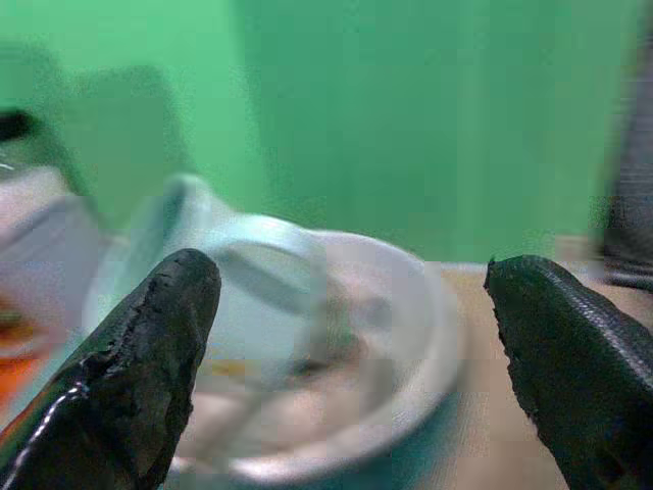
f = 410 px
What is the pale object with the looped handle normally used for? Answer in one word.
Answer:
Drinking
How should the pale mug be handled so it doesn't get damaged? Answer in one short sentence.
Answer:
Hold it gently but firmly and avoid knocking it against anything hard.
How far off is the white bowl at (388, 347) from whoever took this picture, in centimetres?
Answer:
20.5 centimetres
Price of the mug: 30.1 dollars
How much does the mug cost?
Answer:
30.1 dollars
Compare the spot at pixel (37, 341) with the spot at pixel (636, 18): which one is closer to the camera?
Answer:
the spot at pixel (636, 18)
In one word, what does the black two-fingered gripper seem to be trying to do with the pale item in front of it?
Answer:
Grasping
